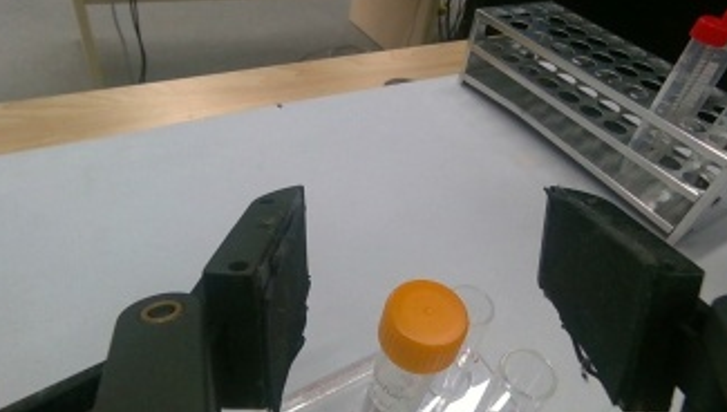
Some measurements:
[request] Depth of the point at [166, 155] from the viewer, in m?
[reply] It's 0.337 metres away.
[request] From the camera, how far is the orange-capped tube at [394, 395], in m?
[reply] Approximately 0.128 metres.
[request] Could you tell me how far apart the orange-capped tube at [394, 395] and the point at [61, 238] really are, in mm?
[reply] 229 millimetres or so.
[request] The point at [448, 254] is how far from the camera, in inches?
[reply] Depth: 11.9 inches.
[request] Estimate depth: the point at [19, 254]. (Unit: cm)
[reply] 26.0 centimetres from the camera.
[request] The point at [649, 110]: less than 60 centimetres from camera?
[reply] yes
